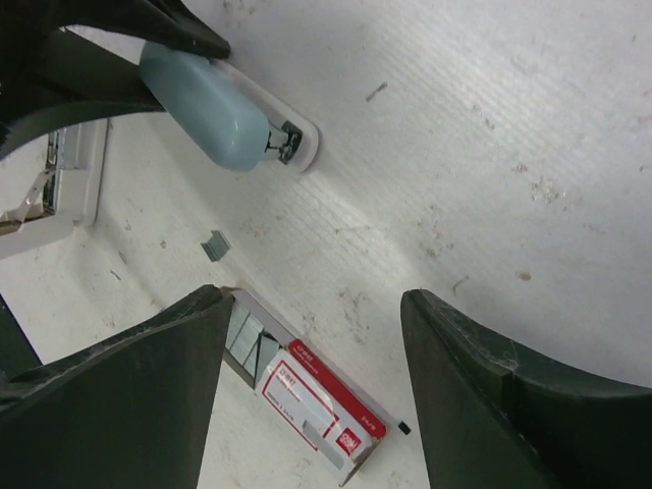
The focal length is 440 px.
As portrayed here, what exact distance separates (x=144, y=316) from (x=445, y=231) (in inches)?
8.70

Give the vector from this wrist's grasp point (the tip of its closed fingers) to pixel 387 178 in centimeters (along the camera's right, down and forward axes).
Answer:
(3.4, -5.0, 6.4)

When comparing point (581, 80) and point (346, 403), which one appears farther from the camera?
point (346, 403)

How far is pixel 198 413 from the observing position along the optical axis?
4.62 inches

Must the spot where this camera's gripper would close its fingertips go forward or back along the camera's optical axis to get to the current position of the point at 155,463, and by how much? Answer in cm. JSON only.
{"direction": "back", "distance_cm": 6.3}

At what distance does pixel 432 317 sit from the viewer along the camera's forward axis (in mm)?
114

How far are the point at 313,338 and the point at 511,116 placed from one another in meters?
0.15

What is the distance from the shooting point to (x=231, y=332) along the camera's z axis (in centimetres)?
26.3

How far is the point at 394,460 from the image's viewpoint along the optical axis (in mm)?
226

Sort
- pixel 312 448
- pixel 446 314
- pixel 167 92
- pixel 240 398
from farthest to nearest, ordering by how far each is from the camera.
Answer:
pixel 240 398, pixel 312 448, pixel 167 92, pixel 446 314

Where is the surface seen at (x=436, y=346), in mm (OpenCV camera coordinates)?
(27, 25, 109)

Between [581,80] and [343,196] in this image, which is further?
[343,196]

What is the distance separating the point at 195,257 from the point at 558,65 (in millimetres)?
220

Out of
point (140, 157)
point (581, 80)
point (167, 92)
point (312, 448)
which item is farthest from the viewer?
point (140, 157)

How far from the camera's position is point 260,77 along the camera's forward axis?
0.24 m

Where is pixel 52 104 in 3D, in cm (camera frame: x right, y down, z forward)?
(-11.7, -6.0, 18.6)

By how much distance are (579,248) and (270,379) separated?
0.16 m

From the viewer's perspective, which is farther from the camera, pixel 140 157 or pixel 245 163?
pixel 140 157

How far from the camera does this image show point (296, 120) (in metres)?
0.23

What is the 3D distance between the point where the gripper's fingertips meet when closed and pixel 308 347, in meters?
0.10

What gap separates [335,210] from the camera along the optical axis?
22.9cm

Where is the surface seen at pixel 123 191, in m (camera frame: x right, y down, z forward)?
(-0.143, -0.038, 0.309)

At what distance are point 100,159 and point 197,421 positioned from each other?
26.0cm

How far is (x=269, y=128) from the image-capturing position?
0.658 feet

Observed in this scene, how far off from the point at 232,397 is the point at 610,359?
20.6 cm

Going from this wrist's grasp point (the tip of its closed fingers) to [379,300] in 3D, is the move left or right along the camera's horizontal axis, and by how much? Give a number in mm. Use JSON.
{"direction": "right", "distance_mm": 31}

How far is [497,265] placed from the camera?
193mm
